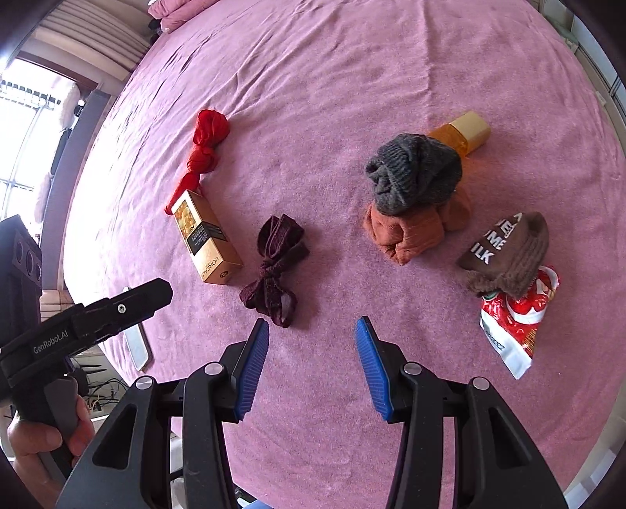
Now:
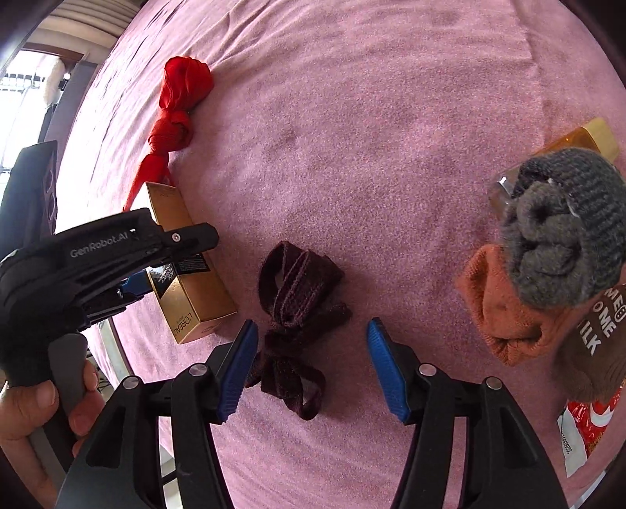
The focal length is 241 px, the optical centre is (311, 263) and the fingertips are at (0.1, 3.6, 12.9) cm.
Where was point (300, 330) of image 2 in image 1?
[280, 257]
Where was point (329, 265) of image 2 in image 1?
[295, 223]
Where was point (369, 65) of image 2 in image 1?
[321, 118]
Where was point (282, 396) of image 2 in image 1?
[268, 306]
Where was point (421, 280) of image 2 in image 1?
[345, 228]
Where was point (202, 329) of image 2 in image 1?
[221, 272]
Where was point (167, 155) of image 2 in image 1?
[199, 175]
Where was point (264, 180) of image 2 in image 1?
[262, 188]
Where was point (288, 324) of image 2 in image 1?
[273, 255]
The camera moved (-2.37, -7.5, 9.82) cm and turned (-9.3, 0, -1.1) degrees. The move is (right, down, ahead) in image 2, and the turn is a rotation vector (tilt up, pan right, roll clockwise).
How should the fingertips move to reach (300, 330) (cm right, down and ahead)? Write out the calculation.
Same point in image 1: (280, 257)
Lens distortion: small
Corrected for the turn = (280, 257) rotated by (9.3, 0, 1.1) degrees = (280, 217)
Shift in y = 217 - 330 = -113 px
Pixels from centre = 217 - 263 = -46 px
Depth = (focal length * move down - pixels from centre * move ahead) / shift = (241 * (-7.5) - (-46) * 9.82) / (-113) = (-1807.5 - (-451.72)) / (-113) = -1355.78 / (-113) = 12.0 cm
Right of the camera = (x - centre x) * depth / focal length = (300 - 311) * 12.0 / 241 = -0.5 cm
Down from the camera = (y - centre y) * depth / focal length = (330 - 263) * 12.0 / 241 = 3.3 cm
From the fingertips = (right, down, depth) - fingertips = (-0.5, 3.3, 12.0) - (0.1, 3.6, 12.9) = (-0.6, -0.3, -0.9) cm
Would closing now pinch that exact spot? yes
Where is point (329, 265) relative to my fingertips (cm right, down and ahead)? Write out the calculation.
Same point in image 1: (295, 223)
Lens distortion: small
Corrected for the turn = (295, 223) rotated by (9.3, 0, 1.1) degrees = (296, 181)
Shift in y = 181 - 265 = -84 px
Pixels from centre = 181 - 263 = -82 px
Depth = (focal length * move down - pixels from centre * move ahead) / shift = (241 * (-7.5) - (-82) * 9.82) / (-84) = (-1807.5 - (-805.24)) / (-84) = -1002.26 / (-84) = 11.9 cm
Right of the camera = (x - centre x) * depth / focal length = (329 - 311) * 11.9 / 241 = 0.9 cm
Down from the camera = (y - centre y) * depth / focal length = (265 - 263) * 11.9 / 241 = 0.1 cm
From the fingertips = (right, down, depth) - fingertips = (0.9, 0.1, 11.9) - (0.1, 3.6, 12.9) = (0.8, -3.5, -1.0) cm
Would closing now pinch that exact spot? no
